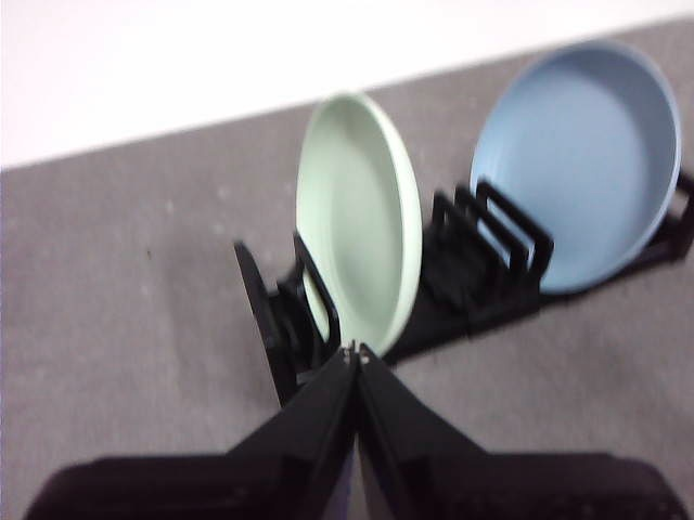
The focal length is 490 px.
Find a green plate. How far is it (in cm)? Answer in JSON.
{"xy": [360, 224], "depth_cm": 39.2}
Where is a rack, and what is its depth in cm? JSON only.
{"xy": [478, 277], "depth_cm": 43.2}
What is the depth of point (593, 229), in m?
0.413
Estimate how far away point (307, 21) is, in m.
0.714
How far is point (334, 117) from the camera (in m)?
0.386
